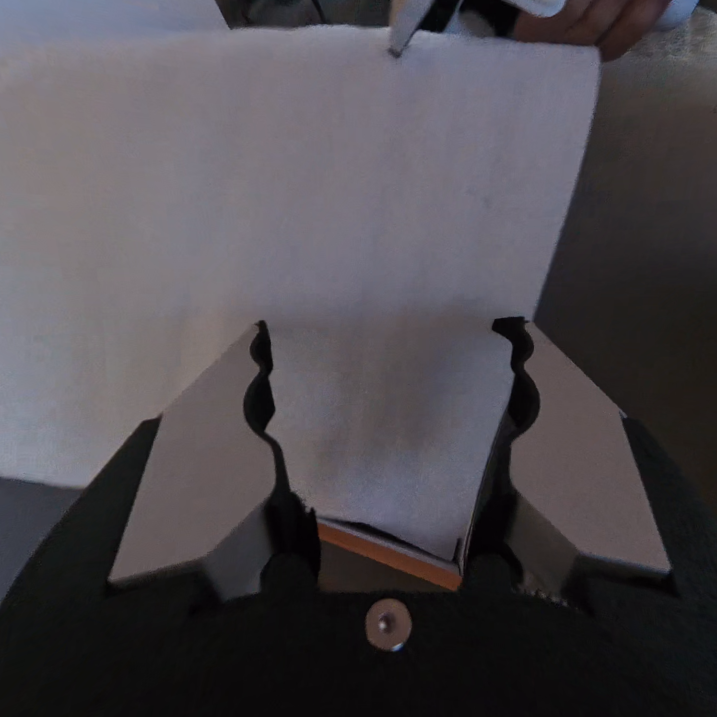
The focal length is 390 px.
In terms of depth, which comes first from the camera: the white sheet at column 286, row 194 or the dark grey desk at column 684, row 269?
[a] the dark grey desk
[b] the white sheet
[b]

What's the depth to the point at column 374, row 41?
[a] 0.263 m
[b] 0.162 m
[b]

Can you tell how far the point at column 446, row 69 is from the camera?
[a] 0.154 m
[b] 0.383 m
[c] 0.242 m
[a]

